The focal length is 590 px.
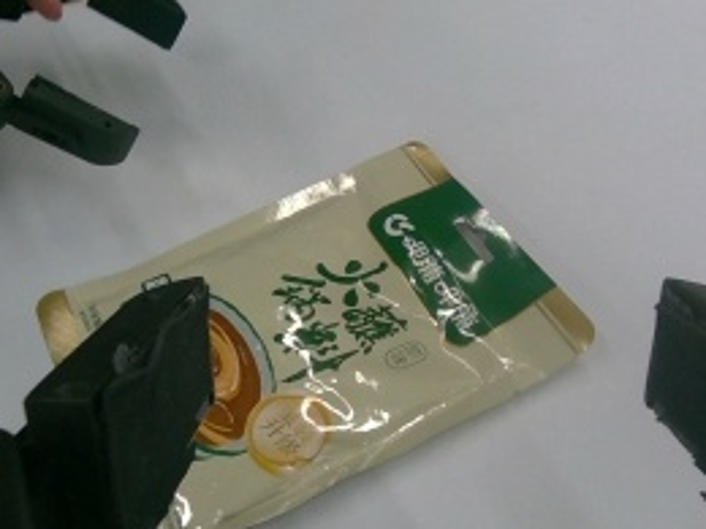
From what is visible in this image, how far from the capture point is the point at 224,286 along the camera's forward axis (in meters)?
0.239

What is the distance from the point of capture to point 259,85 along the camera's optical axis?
319 millimetres

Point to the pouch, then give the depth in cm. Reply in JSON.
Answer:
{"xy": [348, 348], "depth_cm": 22.3}

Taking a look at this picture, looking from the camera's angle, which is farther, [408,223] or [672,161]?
[672,161]

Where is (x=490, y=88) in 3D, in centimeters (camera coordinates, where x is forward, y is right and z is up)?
(31.6, 7.4, 9.5)

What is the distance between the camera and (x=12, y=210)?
0.275 meters

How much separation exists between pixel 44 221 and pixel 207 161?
7.7cm

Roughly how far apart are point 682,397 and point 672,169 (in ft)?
0.785

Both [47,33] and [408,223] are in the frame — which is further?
[47,33]

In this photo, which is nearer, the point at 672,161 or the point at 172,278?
the point at 172,278

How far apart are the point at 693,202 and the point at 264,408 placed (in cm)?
21.8

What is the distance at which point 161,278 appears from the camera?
25.0 cm

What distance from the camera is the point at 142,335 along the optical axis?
0.078 m

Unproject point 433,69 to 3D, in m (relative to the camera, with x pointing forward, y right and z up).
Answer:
(0.324, 0.044, 0.107)

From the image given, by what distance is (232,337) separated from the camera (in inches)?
8.81

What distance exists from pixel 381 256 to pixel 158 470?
0.181m

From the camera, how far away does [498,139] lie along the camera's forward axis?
0.295 metres

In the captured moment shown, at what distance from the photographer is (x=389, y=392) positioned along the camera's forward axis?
8.39 inches
